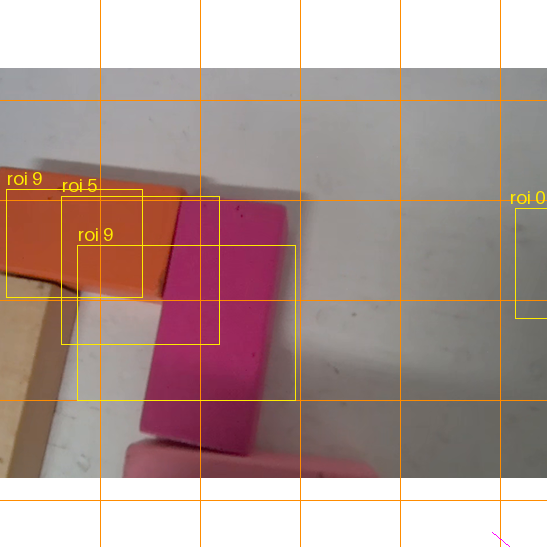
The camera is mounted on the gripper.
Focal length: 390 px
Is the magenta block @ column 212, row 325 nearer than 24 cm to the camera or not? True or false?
true
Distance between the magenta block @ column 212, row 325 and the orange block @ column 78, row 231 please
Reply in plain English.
The straight-line distance between the magenta block @ column 212, row 325 and the orange block @ column 78, row 231 is 4.6 cm.
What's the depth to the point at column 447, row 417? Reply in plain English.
Seen from the camera, the point at column 447, row 417 lies at a depth of 10.0 cm.
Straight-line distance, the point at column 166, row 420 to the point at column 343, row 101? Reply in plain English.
The point at column 343, row 101 lies at a distance from the point at column 166, row 420 of about 10.0 cm.
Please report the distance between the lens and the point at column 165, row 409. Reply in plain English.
The point at column 165, row 409 has a depth from the camera of 9.2 cm.
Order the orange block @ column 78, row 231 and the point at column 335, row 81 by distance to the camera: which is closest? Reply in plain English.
The orange block @ column 78, row 231 and the point at column 335, row 81 differ in depth, and the closer of them is the orange block @ column 78, row 231.
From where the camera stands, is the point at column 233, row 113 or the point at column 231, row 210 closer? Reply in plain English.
Between the point at column 231, row 210 and the point at column 233, row 113, the nearer to the camera turns out to be the point at column 231, row 210.
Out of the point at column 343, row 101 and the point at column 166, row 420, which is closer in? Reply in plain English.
Of the point at column 166, row 420 and the point at column 343, row 101, the one nearer the lens is the point at column 166, row 420.
